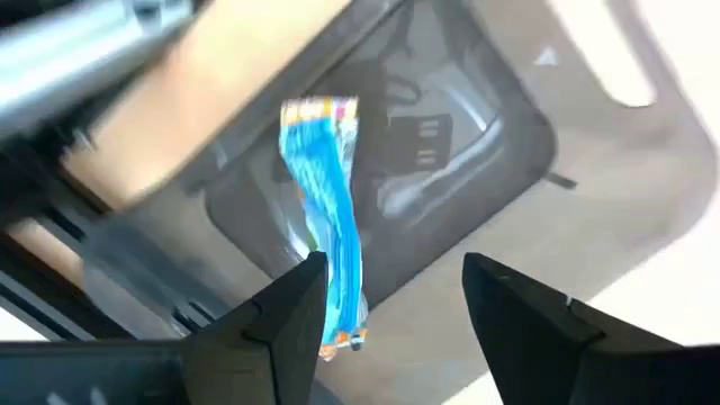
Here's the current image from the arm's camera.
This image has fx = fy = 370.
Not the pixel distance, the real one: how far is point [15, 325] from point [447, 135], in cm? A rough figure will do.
28cm
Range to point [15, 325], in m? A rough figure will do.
0.22m
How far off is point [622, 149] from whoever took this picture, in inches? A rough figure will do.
8in
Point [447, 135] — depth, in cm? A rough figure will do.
20cm
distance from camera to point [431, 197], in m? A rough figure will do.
0.21m
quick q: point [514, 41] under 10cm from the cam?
No
